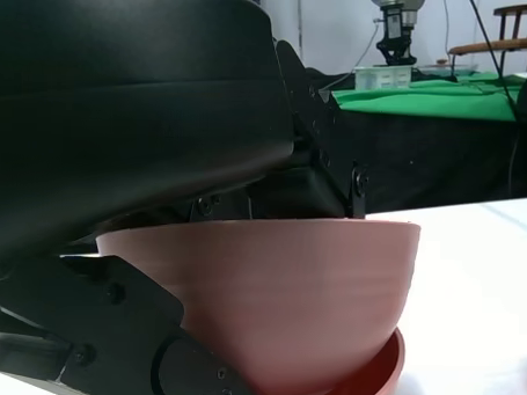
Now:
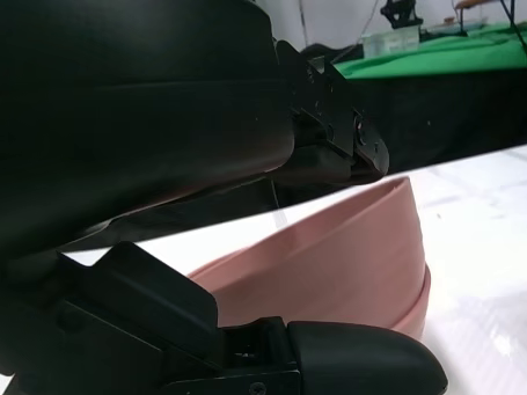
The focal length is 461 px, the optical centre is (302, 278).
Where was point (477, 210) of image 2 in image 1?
[449, 264]
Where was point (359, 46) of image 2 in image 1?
[351, 77]
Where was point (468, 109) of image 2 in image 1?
[450, 154]
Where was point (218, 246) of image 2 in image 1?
hidden
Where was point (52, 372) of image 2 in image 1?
on the gripper
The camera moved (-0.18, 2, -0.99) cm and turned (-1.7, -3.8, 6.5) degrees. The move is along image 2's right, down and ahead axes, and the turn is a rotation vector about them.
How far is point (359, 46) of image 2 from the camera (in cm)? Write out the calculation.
Match in image 1: (351, 77)
Lens distortion: small
Corrected for the turn = (351, 77) rotated by (1.7, 3.8, -6.5) degrees = (359, 53)
Disparity in y = 53 - 46 = 7 px, too small to triangulate
Depth by eye ≈ 103.8 cm
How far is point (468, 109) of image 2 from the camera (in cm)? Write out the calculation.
Match in image 1: (450, 154)
Lens distortion: small
Corrected for the turn = (450, 154) rotated by (1.7, 3.8, -6.5) degrees = (470, 118)
Disparity in y = 118 - 109 = 9 px, too small to triangulate
Depth by eye ≈ 83.7 cm
